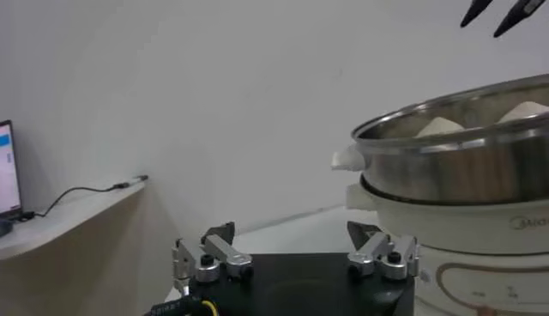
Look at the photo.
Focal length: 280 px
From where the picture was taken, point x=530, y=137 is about 22.7 centimeters away.
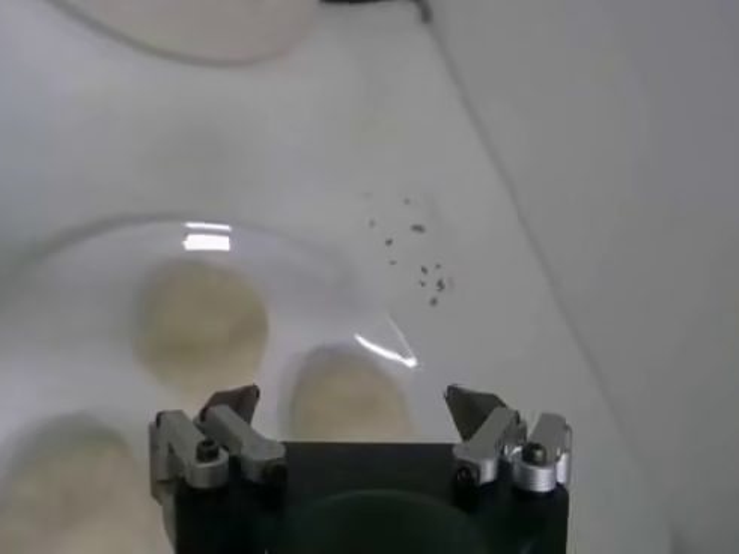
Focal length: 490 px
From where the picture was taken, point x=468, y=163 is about 49.7 centimeters away.
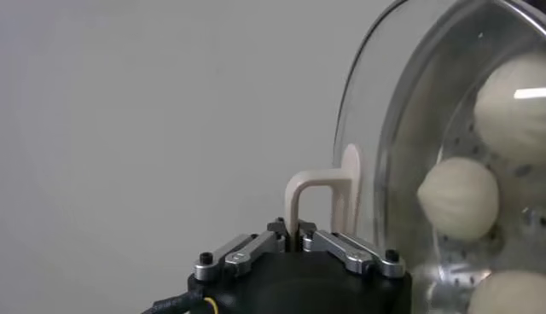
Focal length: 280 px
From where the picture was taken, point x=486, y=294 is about 20.2 centimeters away.
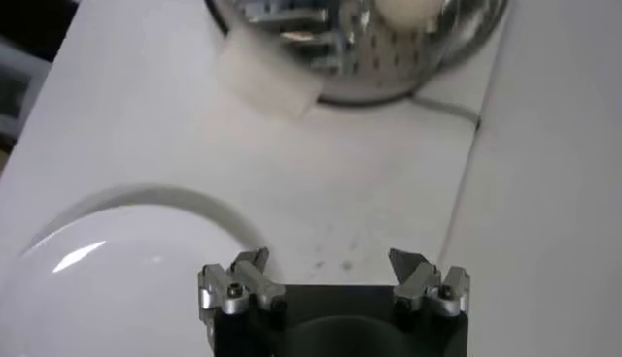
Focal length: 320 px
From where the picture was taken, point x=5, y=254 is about 37.4 centimeters away.
